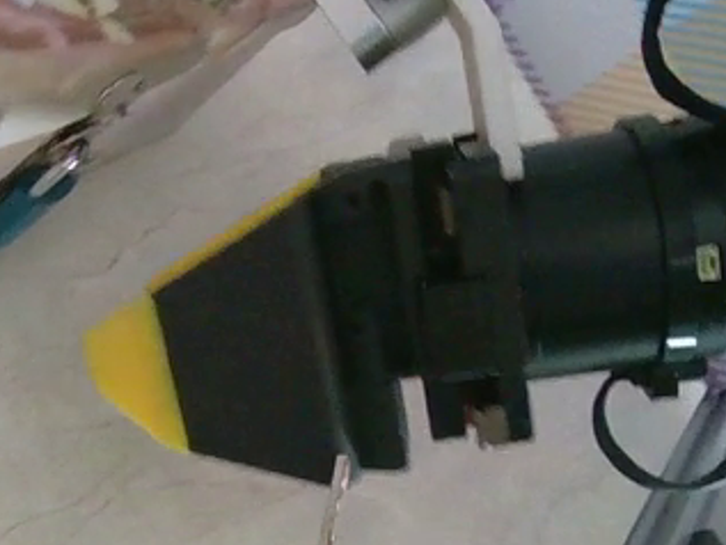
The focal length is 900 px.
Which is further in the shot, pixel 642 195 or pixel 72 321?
pixel 72 321

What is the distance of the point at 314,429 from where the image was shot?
0.594 feet

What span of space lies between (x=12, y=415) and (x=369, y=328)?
0.13 metres

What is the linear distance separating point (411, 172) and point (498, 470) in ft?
0.90

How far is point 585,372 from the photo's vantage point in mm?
209

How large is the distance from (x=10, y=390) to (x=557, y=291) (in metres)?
0.16

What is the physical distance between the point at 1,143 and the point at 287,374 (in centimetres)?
8.4

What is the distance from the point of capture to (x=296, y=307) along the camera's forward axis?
17.7 cm

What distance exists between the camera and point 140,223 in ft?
1.06

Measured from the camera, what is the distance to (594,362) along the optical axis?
20.6 centimetres

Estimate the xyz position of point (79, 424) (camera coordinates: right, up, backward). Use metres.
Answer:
(-0.086, -0.046, -0.264)

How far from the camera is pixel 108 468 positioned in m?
0.27

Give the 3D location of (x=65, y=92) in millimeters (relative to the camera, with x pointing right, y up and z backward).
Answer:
(-68, 41, -206)

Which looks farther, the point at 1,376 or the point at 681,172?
the point at 1,376

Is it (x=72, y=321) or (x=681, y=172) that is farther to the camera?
(x=72, y=321)

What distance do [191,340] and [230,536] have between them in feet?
0.42

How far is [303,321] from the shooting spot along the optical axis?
17.7 cm

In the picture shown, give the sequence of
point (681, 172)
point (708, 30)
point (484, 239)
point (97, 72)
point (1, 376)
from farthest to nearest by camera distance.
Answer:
point (708, 30), point (1, 376), point (97, 72), point (681, 172), point (484, 239)

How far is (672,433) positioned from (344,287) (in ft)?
1.52

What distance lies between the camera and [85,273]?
0.966ft

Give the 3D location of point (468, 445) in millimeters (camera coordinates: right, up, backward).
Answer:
(48, -80, -413)

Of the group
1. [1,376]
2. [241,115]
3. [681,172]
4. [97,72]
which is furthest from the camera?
[241,115]

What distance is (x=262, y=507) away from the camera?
0.30m
